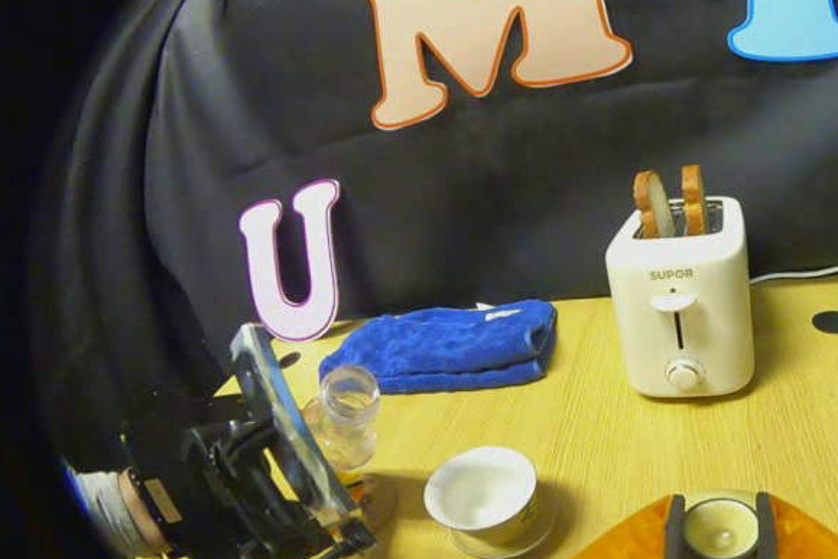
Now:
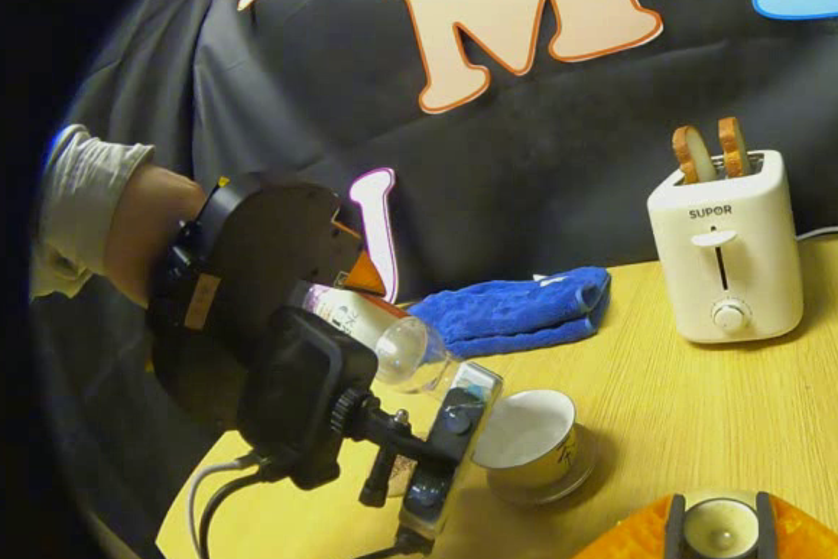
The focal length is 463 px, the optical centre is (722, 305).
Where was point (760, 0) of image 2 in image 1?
[736, 37]
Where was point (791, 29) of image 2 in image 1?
[762, 70]
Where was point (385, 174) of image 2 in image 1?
[330, 185]
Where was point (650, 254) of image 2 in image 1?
[600, 294]
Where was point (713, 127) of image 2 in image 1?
[675, 175]
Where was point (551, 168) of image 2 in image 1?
[502, 195]
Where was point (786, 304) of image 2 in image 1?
[739, 362]
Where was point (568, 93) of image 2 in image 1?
[527, 119]
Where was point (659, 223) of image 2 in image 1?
[616, 277]
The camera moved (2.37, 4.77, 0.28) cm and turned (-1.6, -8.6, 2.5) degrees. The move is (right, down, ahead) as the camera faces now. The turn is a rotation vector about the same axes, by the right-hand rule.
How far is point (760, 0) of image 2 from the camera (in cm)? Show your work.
In image 1: (736, 37)
Lens distortion: too large to triangulate
Depth ~ 48.0 cm
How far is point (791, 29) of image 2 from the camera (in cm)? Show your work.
In image 1: (762, 70)
Lens distortion: too large to triangulate
Depth ~ 50.0 cm
